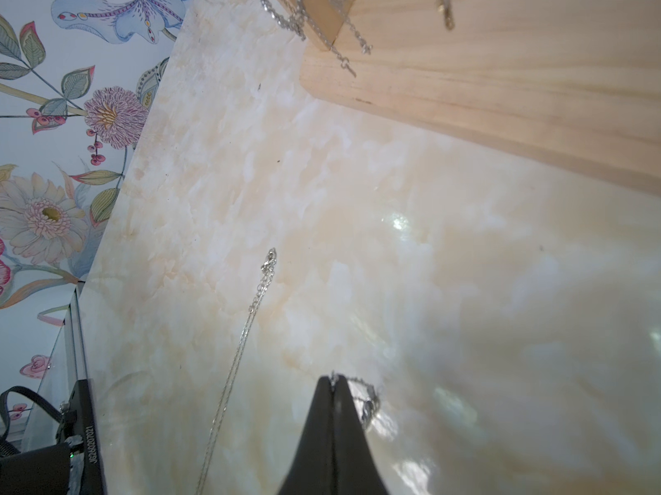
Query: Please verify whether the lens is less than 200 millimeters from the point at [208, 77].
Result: no
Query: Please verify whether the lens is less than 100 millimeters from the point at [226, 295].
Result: no
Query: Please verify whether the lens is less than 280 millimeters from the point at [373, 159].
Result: yes
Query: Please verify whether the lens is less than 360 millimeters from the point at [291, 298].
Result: yes
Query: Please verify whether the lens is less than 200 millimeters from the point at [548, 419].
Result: yes
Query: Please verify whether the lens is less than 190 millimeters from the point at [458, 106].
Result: yes
